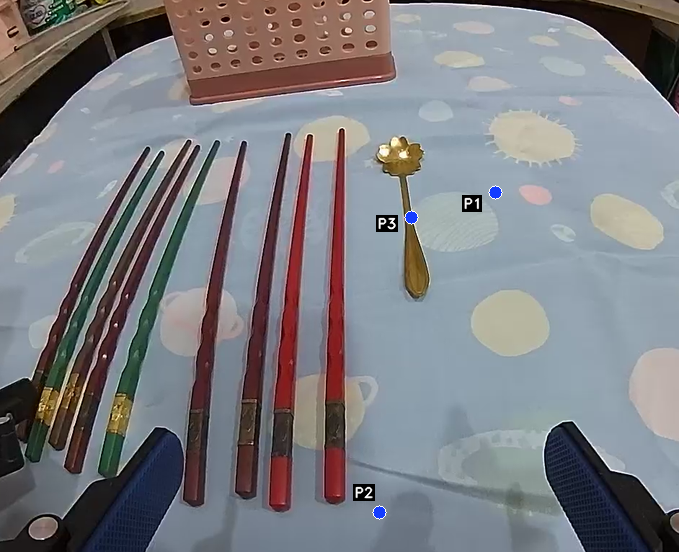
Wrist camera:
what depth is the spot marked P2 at About 14.4 cm.
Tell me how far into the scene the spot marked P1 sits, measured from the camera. About 24.5 cm.
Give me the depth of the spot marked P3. About 24.0 cm.
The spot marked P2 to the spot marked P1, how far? About 18.4 cm.
